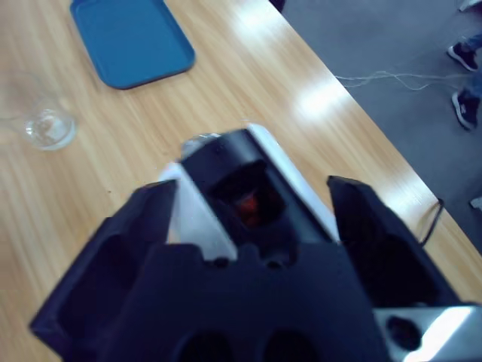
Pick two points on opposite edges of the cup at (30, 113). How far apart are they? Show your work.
Real span: about 8.2 cm
Endpoints: (19, 133), (46, 89)
Span in the image = sqrt((46 - 19)^2 + (133 - 89)^2) = 52 px
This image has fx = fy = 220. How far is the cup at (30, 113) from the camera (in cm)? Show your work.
Distance from the camera = focal length * real span / span in the image = 220 * 8.2 / 52 = 34.7 cm
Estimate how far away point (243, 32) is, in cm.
45.3
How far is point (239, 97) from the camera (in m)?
0.41
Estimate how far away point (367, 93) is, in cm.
148.6
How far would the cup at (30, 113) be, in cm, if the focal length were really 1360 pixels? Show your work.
Distance from the camera = focal length * real span / span in the image = 1360 * 8.2 / 52 = 214.5 cm
